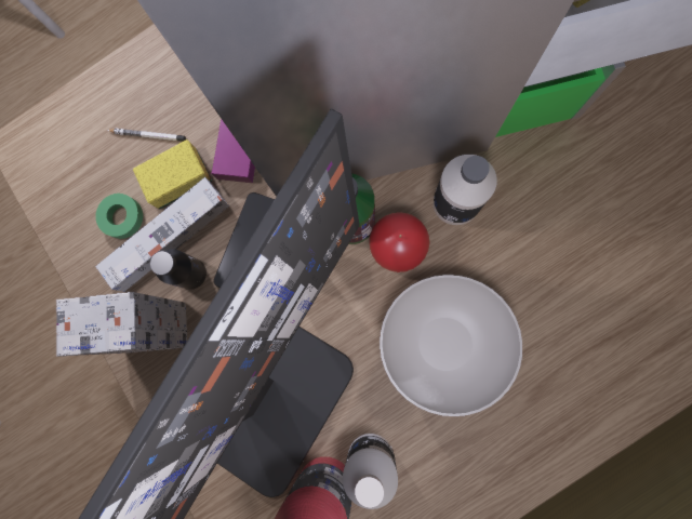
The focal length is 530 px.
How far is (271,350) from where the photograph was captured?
1.736 feet

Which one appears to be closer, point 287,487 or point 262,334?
point 262,334

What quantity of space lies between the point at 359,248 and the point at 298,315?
0.743 feet

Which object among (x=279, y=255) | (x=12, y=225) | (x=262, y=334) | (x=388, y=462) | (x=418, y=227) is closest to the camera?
(x=279, y=255)

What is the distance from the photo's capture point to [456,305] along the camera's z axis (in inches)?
29.04

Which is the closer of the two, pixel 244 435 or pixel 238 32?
pixel 238 32

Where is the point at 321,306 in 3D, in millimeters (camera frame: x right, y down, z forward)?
(-35, 67, 757)

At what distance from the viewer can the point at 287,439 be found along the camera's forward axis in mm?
723

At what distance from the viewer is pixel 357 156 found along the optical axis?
674 millimetres

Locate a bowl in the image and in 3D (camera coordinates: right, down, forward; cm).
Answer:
[451, 345], at (14.4, 11.8, 73.5)

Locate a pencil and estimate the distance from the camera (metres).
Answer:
(148, 134), 0.804 metres

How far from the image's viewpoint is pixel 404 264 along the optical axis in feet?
2.30

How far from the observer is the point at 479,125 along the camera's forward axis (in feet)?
2.20

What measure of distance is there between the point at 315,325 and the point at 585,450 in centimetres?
38.9

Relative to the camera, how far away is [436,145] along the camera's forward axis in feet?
2.31

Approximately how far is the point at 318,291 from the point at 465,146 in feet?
1.00

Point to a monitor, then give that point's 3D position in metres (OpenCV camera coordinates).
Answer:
[249,357], at (-0.082, 0.083, 0.444)

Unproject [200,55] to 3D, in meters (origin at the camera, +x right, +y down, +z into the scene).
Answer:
(-0.107, -0.151, 0.387)

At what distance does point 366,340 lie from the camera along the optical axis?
74.7cm

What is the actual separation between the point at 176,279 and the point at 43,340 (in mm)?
974
